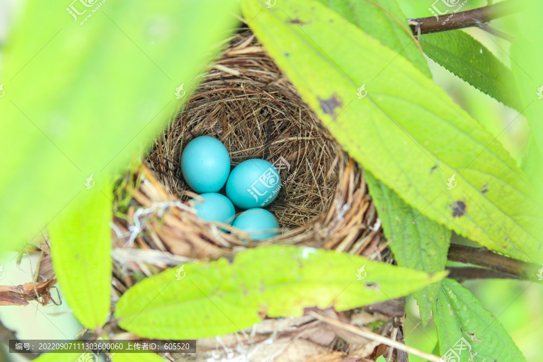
The blue egg at <205, 164> — depth?
About 18.6cm.
How far does the point at <507, 218> lie from the point of view of this shot?
Roughly 12.0cm.
how far away is the point at <363, 285> from the blue egg at <205, 164>
Just about 9.7cm.
What's the depth of the point at <84, 234> in this frame?
I'd say 11.1cm.
What's the spatial distance between the point at <507, 218> and the point at <84, 234>?
11.2cm
Tell me if the point at <363, 285> is beyond 20cm from the camera.
Nope.
